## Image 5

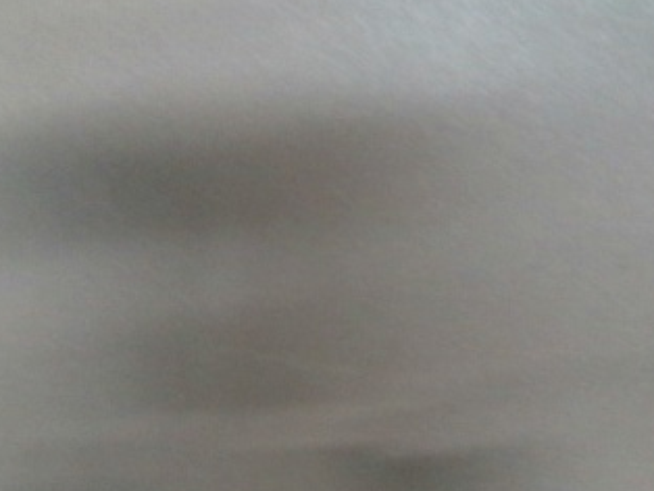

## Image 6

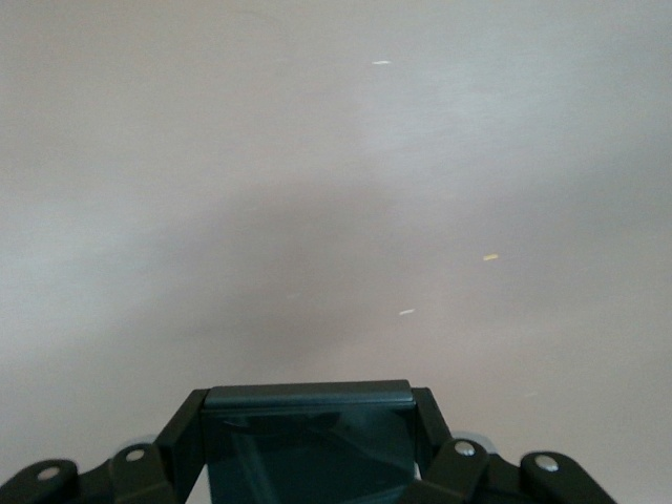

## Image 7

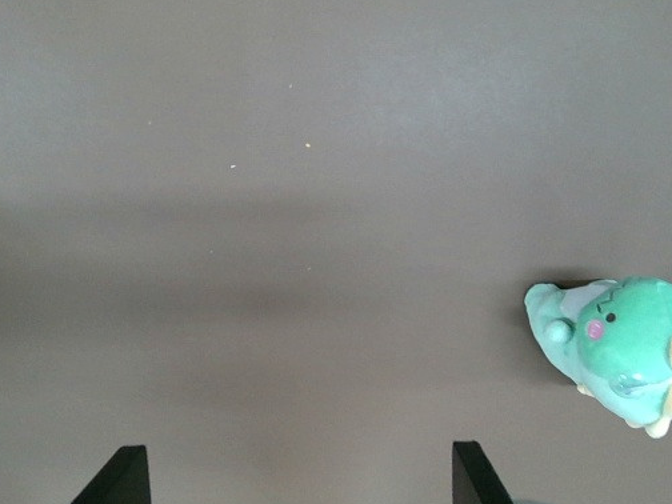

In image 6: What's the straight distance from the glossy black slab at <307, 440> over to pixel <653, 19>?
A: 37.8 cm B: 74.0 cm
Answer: A
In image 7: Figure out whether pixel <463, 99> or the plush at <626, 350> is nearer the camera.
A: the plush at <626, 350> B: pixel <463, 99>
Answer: A
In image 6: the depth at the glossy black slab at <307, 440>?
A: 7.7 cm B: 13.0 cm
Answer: B
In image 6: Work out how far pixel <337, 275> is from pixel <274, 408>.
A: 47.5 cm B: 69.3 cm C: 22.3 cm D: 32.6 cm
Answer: C
